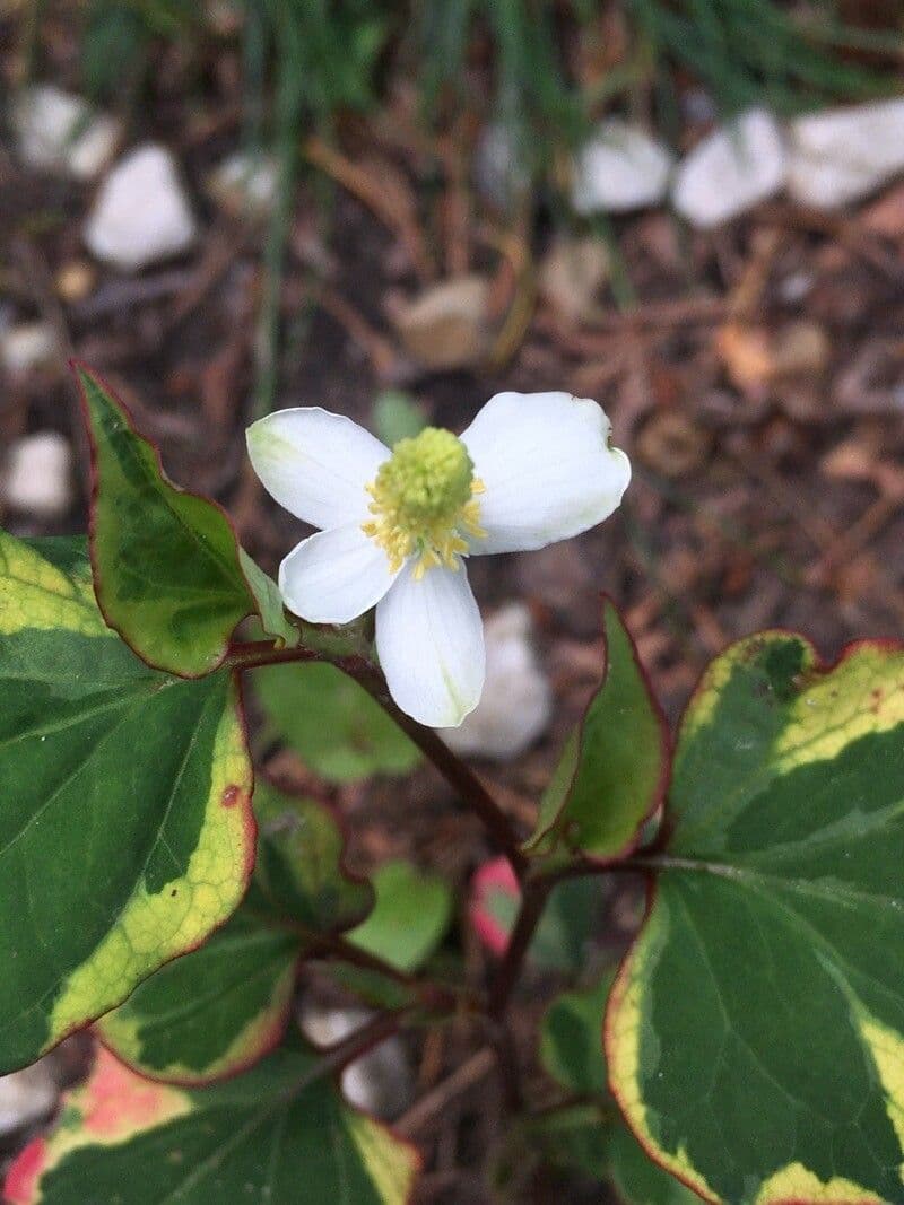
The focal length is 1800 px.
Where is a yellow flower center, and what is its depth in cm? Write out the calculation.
Position in the image: (426, 501)
Edges: (415, 576), (437, 428)
Size in pixels = sqrt((437 - 415)^2 + (576 - 428)^2) = 150 px
Real size: about 1.3 cm
Distance from the camera = focal length * real size / size in pixels = 1800 * 1.3 / 150 = 15.6 cm
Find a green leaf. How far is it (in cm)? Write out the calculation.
Position in the image: (158, 549)
Edges: (81, 367), (209, 671)
Size in pixels = sqrt((209 - 81)^2 + (671 - 367)^2) = 330 px
Real size: about 2.5 cm
Distance from the camera = focal length * real size / size in pixels = 1800 * 2.5 / 330 = 13.6 cm
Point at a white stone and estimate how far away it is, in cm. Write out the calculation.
Position in the image: (505, 693)
Edges: (492, 757), (524, 607)
Size in pixels = sqrt((524 - 492)^2 + (757 - 607)^2) = 153 px
Real size: about 2.3 cm
Distance from the camera = focal length * real size / size in pixels = 1800 * 2.3 / 153 = 27.1 cm
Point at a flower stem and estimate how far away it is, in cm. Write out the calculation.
Position in the image: (408, 725)
Edges: (255, 642), (526, 858)
Size in pixels = sqrt((526 - 255)^2 + (858 - 642)^2) = 347 px
Real size: about 3.0 cm
Distance from the camera = focal length * real size / size in pixels = 1800 * 3.0 / 347 = 15.6 cm
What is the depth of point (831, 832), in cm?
15.9
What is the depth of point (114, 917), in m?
0.14
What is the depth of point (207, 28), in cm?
33.5
